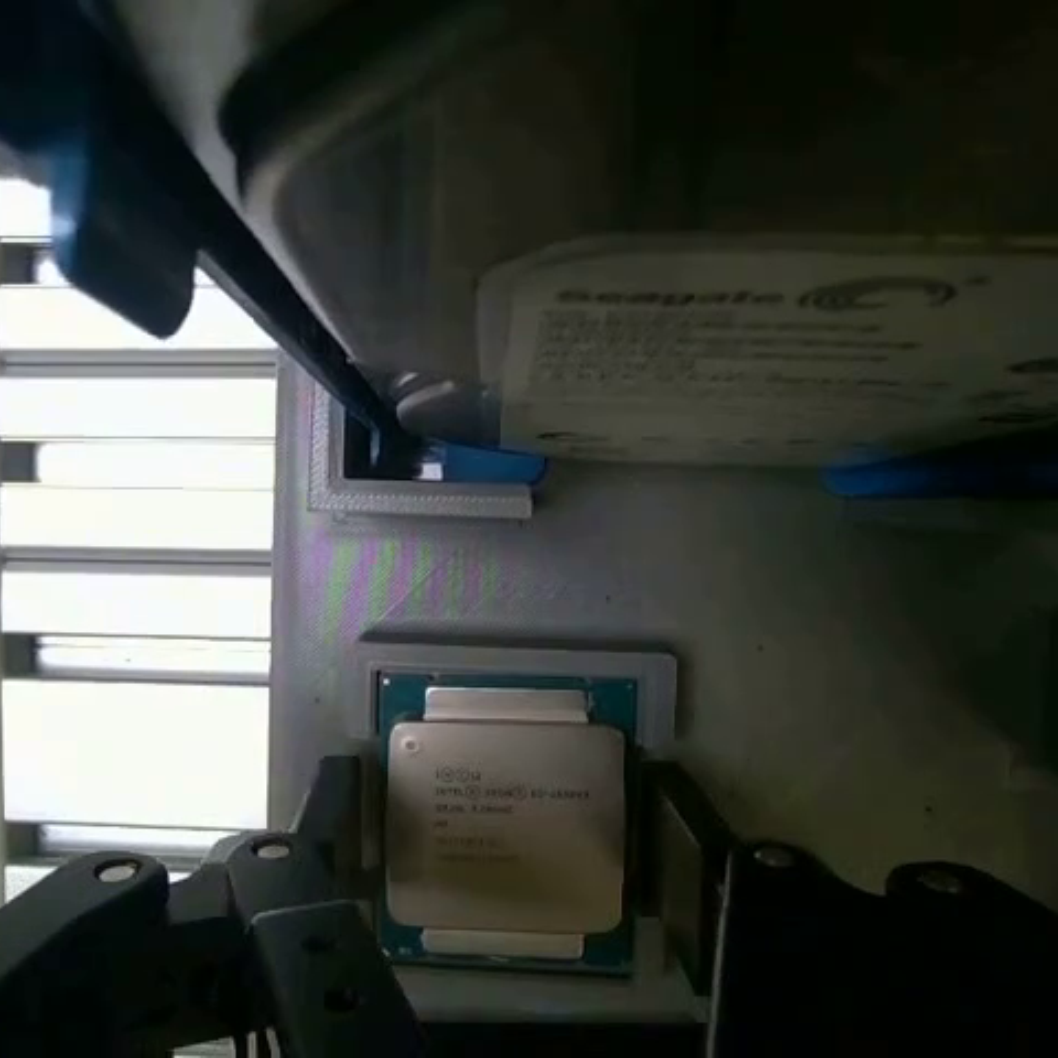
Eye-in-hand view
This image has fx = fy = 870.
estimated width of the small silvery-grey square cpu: 0.041 metres.
